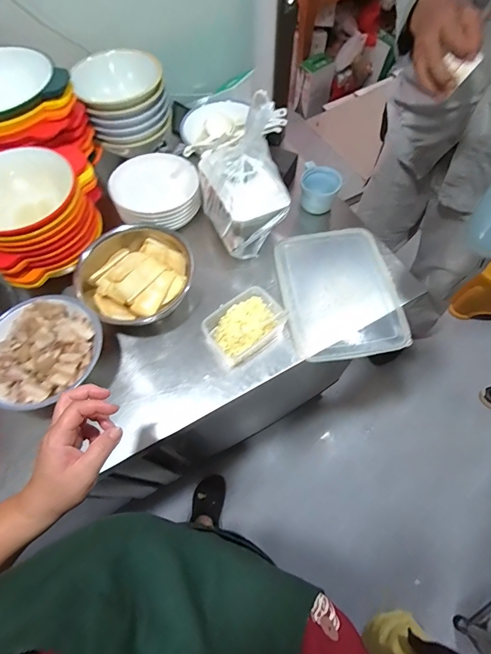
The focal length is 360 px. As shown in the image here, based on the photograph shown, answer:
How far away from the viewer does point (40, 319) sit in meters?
0.59

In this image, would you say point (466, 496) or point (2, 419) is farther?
point (466, 496)

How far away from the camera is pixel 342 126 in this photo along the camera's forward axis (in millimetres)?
1979

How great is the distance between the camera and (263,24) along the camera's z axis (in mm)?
963

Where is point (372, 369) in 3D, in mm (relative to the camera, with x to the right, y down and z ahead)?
(520, 175, 1457)

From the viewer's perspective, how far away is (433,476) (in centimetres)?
126.3

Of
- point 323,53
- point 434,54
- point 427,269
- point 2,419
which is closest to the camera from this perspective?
point 434,54

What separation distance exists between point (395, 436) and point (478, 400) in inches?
14.53

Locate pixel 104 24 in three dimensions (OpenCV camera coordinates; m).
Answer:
(-0.342, -0.735, 0.865)

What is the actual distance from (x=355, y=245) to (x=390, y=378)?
0.86 metres

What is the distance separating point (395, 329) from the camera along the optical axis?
671 millimetres

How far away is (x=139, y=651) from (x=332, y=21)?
8.708ft

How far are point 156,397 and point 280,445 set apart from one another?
2.830ft

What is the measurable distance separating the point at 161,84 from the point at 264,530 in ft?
4.35

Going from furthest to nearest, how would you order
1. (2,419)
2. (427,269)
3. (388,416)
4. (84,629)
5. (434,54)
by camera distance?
(388,416) > (427,269) > (2,419) > (434,54) > (84,629)

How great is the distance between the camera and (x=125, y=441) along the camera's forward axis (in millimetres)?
585

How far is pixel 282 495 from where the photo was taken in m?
1.29

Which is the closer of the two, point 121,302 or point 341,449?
point 121,302

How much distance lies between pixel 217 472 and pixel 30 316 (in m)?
0.86

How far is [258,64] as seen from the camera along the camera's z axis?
1033 mm

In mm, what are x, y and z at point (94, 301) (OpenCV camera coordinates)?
(-283, -48, 668)

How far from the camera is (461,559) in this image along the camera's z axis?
1.15 m
